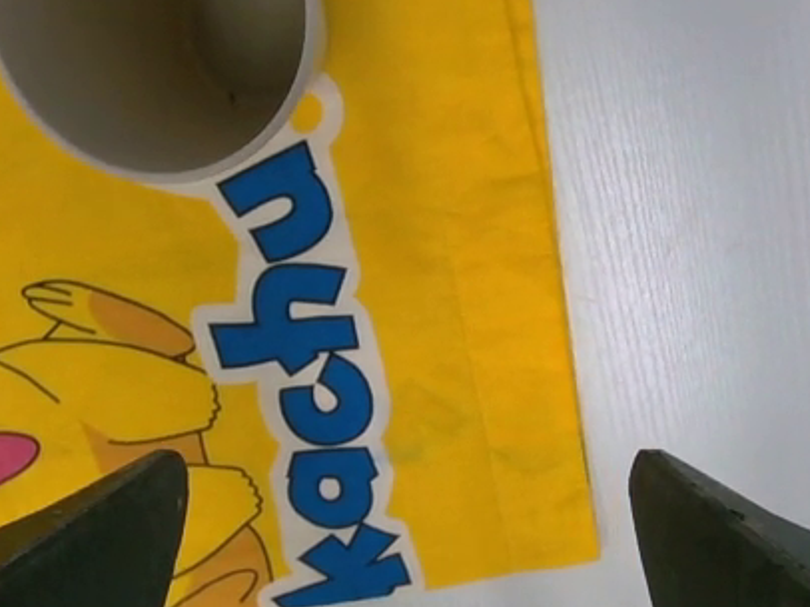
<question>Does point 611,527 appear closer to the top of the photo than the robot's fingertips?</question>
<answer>no</answer>
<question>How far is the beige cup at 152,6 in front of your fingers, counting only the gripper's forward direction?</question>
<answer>~199 millimeters</answer>
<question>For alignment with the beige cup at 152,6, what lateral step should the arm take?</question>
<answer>left 95 millimeters</answer>
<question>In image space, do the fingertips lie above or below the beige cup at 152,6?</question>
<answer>below</answer>
